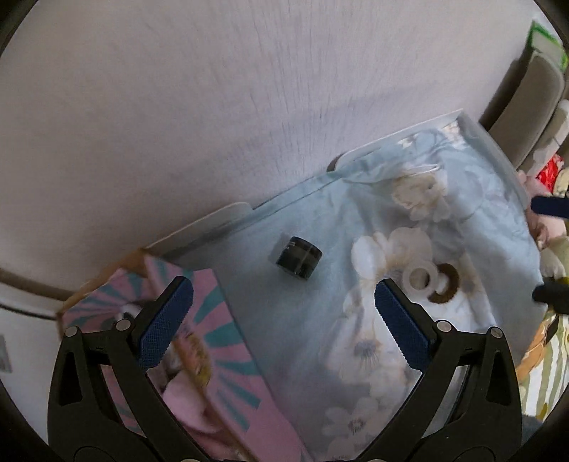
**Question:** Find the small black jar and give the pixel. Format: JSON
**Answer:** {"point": [299, 257]}

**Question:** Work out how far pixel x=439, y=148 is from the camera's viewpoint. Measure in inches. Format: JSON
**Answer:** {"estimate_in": 10.3}

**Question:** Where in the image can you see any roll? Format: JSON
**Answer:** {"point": [421, 279]}

